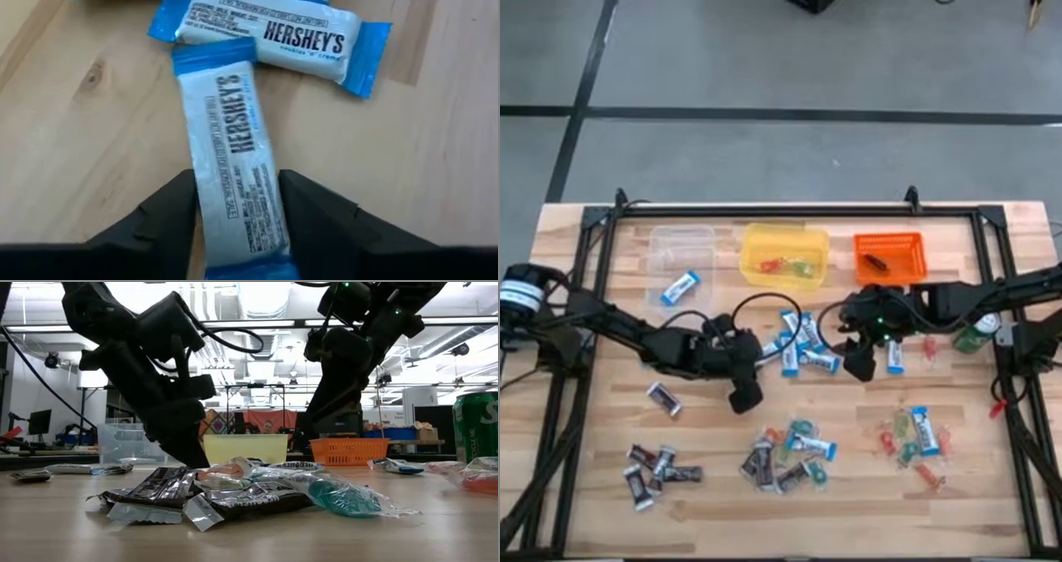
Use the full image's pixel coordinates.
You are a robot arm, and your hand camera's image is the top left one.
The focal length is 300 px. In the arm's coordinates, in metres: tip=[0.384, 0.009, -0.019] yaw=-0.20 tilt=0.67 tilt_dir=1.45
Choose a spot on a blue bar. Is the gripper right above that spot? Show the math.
Blue bar: pixel (232, 161)
Spot straight below the gripper: (239, 182)
Error right in the picture ≈ -0.003 m
Error up in the picture ≈ 0.005 m
Picture right, in the arm's axes = (cos(yaw), sin(yaw)) = (cos(-0.20), sin(-0.20)) = (0.980, -0.199)
Picture up, in the arm's axes = (-sin(yaw), cos(yaw)) = (0.199, 0.980)
Move = error right × picture right + error up × picture up = -0.003 × (0.980, -0.199) + 0.005 × (0.199, 0.980) = (-0.002, 0.005) m
New position = tip + move = (0.384, 0.009) + (-0.002, 0.005) = (0.382, 0.014) m
Distance to move = √((-0.002)² + 0.005²) = 0.005 m
Lined up (within 0.02 m)? 0.005 < 0.02, so yes
